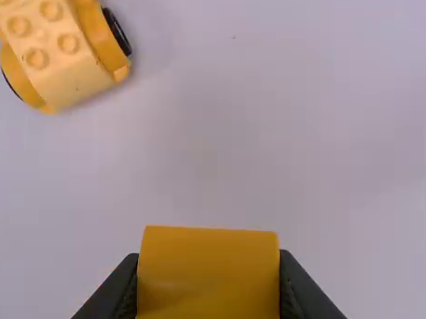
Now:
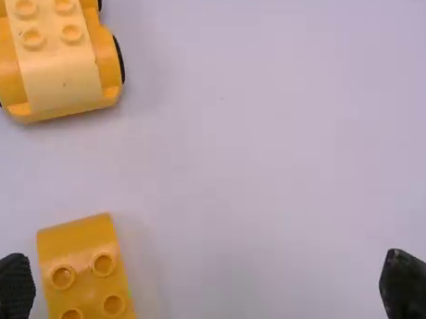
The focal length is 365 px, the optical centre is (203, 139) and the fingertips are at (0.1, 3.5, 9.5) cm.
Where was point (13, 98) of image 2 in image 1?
[36, 103]
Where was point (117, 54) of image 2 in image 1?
[113, 34]
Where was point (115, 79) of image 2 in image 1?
[119, 58]
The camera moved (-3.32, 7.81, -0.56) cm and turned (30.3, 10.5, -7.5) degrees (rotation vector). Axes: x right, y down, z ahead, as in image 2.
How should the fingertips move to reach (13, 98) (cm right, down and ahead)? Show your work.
In image 1: (36, 103)
Lens distortion: small
Corrected for the turn = (36, 103) rotated by (-30.3, -10.5, 7.5) degrees = (-80, 282)
Shift in y = 282 - 98 = 184 px
Pixels from centre = 282 - 139 = 143 px
Depth = (focal length × move down - pixels from centre × move ahead) / shift = (365 × 7.81 - 143 × (-0.56)) / 184 = (2850.65 - (-80.08)) / 184 = 2930.73 / 184 = 15.9 cm
Right of the camera = (x - centre x) × depth / focal length = (13 - 203) × 15.9 / 365 = -8.3 cm
Down from the camera = (y - centre y) × depth / focal length = (98 - 139) × 15.9 / 365 = -1.8 cm
From the fingertips = (right, down, depth) - fingertips = (-8.3, -1.8, 15.9) - (0.1, 3.5, 9.5) = (-8.4, -5.3, 6.4) cm
Between the fingers? no
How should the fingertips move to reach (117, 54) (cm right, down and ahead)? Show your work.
In image 1: (113, 34)
Lens distortion: small
Corrected for the turn = (113, 34) rotated by (-30.3, -10.5, 7.5) degrees = (41, 215)
Shift in y = 215 - 54 = 161 px
Pixels from centre = 215 - 139 = 76 px
Depth = (focal length × move down - pixels from centre × move ahead) / shift = (365 × 7.81 - 76 × (-0.56)) / 161 = (2850.65 - (-42.56)) / 161 = 2893.21 / 161 = 18.0 cm
Right of the camera = (x - centre x) × depth / focal length = (117 - 203) × 18.0 / 365 = -4.2 cm
Down from the camera = (y - centre y) × depth / focal length = (54 - 139) × 18.0 / 365 = -4.2 cm
From the fingertips = (right, down, depth) - fingertips = (-4.2, -4.2, 18.0) - (0.1, 3.5, 9.5) = (-4.3, -7.7, 8.5) cm
Between the fingers? no
